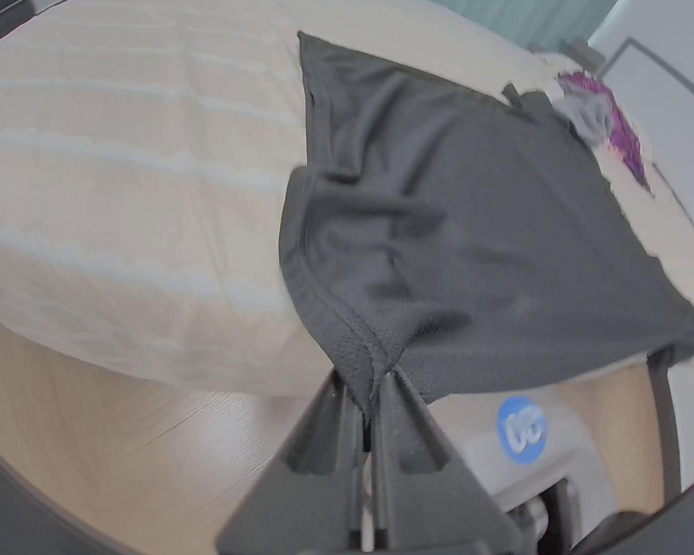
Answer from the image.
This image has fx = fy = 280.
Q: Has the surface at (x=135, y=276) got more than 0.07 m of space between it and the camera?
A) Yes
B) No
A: A) Yes
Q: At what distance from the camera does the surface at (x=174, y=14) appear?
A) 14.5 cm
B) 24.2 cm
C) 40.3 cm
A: B) 24.2 cm
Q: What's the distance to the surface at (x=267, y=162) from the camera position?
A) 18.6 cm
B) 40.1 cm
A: A) 18.6 cm
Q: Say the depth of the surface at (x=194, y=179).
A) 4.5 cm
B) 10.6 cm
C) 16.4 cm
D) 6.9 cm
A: C) 16.4 cm
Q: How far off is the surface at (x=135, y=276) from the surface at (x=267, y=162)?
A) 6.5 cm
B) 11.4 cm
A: B) 11.4 cm
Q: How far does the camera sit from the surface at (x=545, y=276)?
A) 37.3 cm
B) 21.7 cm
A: B) 21.7 cm
